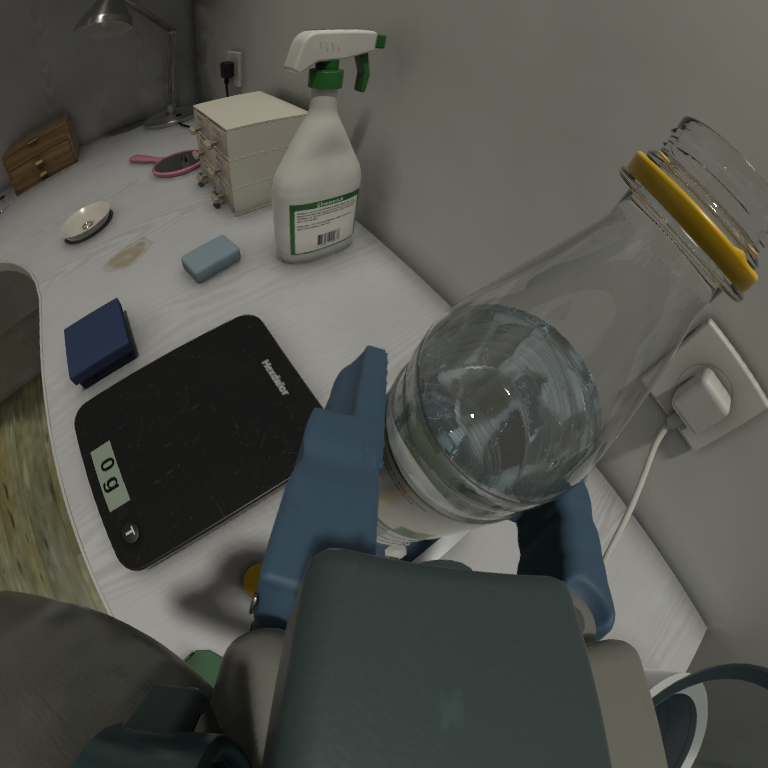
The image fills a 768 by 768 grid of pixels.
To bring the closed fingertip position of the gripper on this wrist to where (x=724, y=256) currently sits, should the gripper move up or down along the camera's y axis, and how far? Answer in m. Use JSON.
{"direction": "up", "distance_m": 0.017}

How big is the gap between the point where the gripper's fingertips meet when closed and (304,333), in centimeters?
21.7

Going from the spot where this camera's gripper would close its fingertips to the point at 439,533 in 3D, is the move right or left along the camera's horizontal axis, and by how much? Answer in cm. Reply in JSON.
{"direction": "right", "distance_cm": 2.2}

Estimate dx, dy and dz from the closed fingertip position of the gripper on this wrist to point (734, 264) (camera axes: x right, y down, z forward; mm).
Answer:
(51, -16, -122)

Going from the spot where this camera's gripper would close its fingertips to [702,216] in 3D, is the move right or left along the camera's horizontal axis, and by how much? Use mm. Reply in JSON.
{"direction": "right", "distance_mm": 45}

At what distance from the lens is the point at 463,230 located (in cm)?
32.5

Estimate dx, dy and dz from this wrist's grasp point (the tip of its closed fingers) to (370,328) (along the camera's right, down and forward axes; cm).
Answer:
(-1.2, -5.8, 21.2)

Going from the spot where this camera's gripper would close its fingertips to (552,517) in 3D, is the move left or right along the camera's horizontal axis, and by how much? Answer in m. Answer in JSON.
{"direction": "right", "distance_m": 0.057}

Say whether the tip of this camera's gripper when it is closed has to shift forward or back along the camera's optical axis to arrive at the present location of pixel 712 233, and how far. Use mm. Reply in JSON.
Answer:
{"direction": "back", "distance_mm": 122}

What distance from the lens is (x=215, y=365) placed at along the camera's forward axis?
29.2 cm

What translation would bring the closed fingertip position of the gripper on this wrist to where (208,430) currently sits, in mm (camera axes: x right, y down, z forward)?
(-143, 39, 111)

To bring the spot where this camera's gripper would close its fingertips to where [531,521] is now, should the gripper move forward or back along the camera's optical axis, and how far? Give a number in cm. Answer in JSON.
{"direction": "back", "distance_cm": 4.1}

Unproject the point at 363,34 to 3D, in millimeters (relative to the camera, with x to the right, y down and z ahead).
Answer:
(-18, -314, 199)

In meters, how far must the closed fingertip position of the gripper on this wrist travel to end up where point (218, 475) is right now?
0.174

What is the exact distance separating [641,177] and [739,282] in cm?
2.2

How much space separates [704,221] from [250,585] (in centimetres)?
28.7

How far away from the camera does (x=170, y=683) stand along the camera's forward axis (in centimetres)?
2.6

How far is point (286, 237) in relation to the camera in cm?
35.7

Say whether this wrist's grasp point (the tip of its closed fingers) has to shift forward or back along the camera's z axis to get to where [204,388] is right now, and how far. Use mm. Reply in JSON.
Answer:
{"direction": "forward", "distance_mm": 128}
